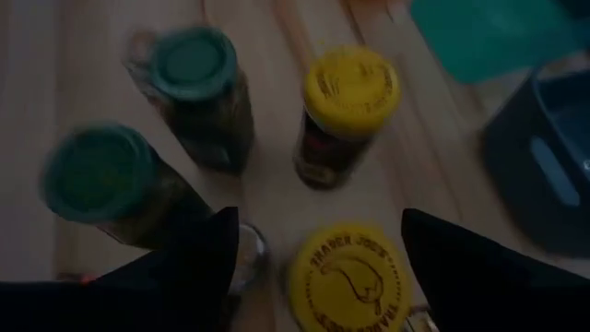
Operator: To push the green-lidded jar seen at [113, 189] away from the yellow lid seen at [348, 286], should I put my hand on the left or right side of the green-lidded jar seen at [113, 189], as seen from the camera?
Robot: Right
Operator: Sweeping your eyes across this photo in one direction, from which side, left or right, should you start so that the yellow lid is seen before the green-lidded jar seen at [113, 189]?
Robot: Right
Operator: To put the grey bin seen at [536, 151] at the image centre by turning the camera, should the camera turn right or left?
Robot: Right
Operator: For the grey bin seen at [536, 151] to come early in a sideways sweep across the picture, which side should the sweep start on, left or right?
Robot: Right
